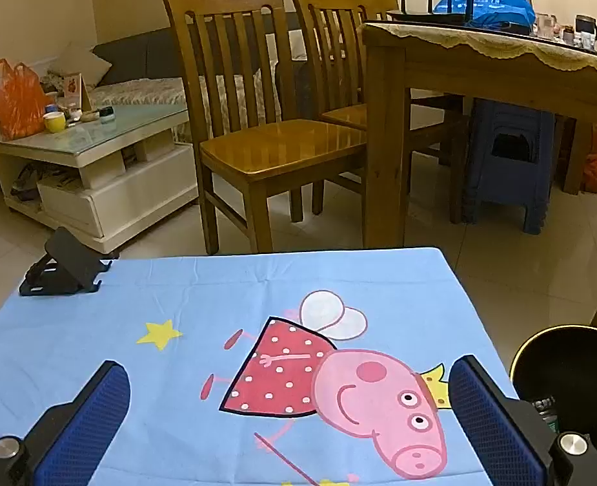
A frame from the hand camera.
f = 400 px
> Work out how far the point at 363,268 is from the camera's viewpoint. Answer in inches.
Approximately 19.7 in
> Locate a blue cartoon-pig cloth with one point.
218,448
> For this image, is the point at 255,141 less than 30 in away from the camera? True or false?
False
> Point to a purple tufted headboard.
I can't find the purple tufted headboard in this picture.
